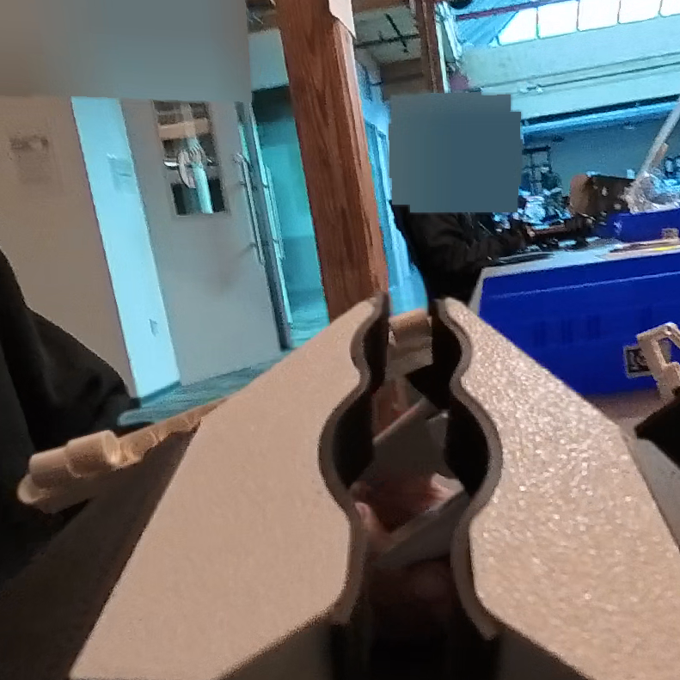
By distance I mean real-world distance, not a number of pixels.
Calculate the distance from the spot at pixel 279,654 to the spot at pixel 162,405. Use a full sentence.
The spot at pixel 279,654 and the spot at pixel 162,405 are 458 centimeters apart.

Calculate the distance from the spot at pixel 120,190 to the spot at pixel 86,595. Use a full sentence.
The spot at pixel 120,190 and the spot at pixel 86,595 are 484 centimeters apart.

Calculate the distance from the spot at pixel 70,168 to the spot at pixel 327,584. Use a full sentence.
The spot at pixel 70,168 and the spot at pixel 327,584 are 463 centimeters apart.

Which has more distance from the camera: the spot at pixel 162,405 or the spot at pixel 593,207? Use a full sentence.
Comparing the spot at pixel 162,405 and the spot at pixel 593,207, the more distant object is the spot at pixel 162,405.

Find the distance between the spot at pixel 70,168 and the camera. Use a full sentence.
The spot at pixel 70,168 sits 432 centimeters from the camera.

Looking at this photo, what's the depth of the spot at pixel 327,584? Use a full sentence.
Along the camera's viewing axis, the spot at pixel 327,584 is 7 centimeters out.

